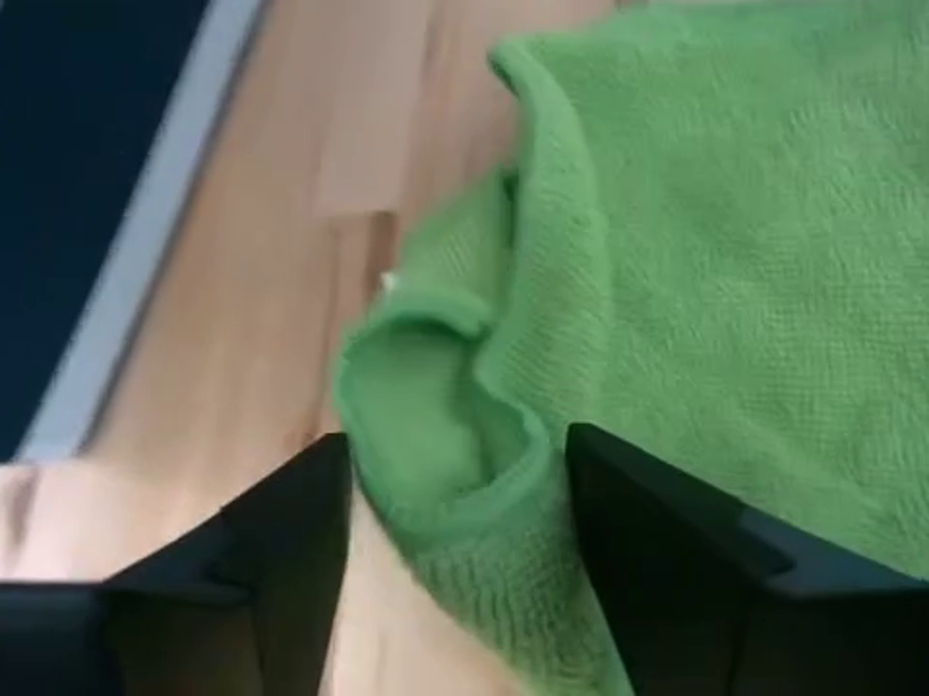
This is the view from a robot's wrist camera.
- my fingertips and the green towel seen at (x=715, y=283), less than 4 centimeters apart?
- no
